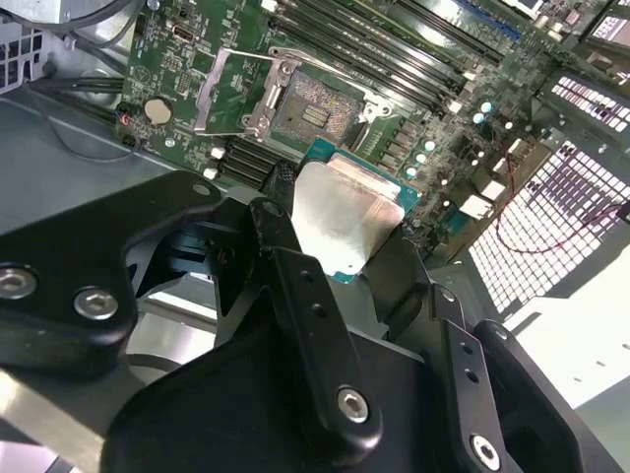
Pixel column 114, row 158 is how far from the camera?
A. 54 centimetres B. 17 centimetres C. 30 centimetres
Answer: C
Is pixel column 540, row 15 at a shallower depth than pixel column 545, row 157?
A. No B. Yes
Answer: B
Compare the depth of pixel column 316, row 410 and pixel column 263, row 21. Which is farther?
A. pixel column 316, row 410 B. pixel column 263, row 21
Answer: B
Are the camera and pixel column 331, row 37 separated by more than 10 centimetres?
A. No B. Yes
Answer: B
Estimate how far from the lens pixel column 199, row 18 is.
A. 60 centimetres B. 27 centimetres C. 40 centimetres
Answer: B
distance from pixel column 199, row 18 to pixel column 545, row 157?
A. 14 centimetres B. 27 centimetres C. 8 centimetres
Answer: B
